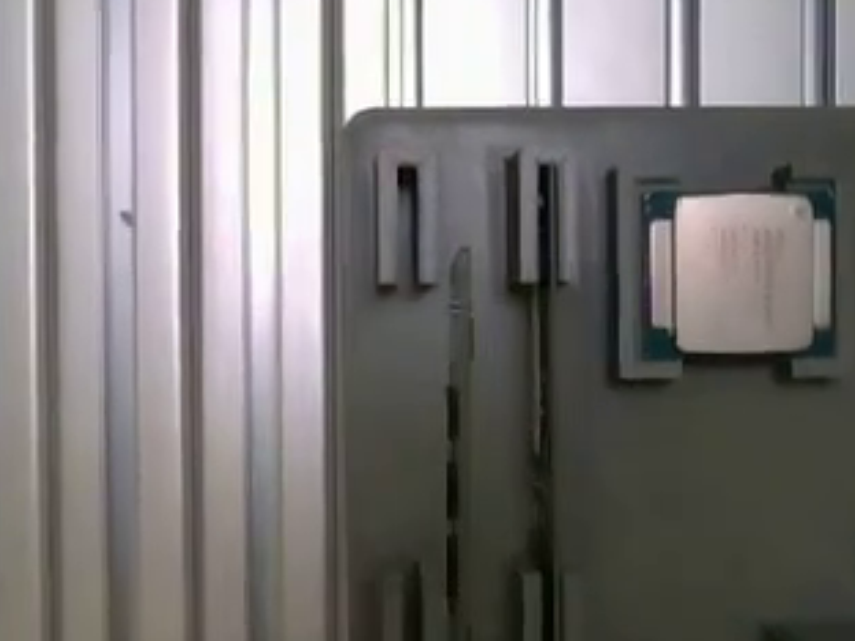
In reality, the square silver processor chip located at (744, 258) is 4.8 centimetres wide.
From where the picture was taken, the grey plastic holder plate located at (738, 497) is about 29.9 centimetres away.
